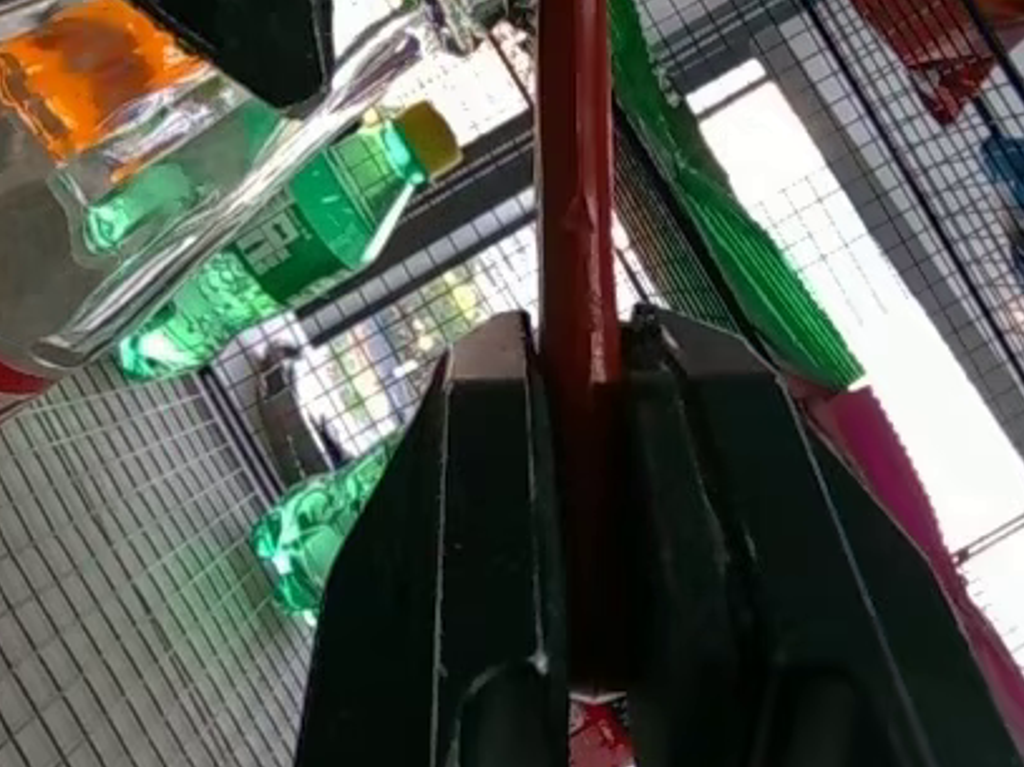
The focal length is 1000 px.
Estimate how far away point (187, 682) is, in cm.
30.5
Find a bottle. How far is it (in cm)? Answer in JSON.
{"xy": [320, 230], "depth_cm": 37.5}
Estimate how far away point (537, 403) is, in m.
0.076
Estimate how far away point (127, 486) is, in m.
0.344
